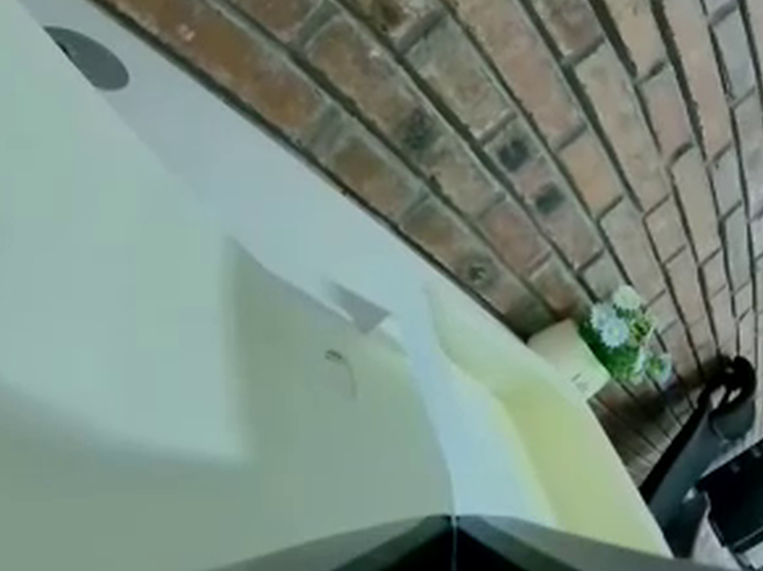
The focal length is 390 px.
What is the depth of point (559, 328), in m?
0.54
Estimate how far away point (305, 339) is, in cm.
18.9
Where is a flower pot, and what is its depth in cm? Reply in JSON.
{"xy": [562, 347], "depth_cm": 52.2}
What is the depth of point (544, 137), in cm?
37.6
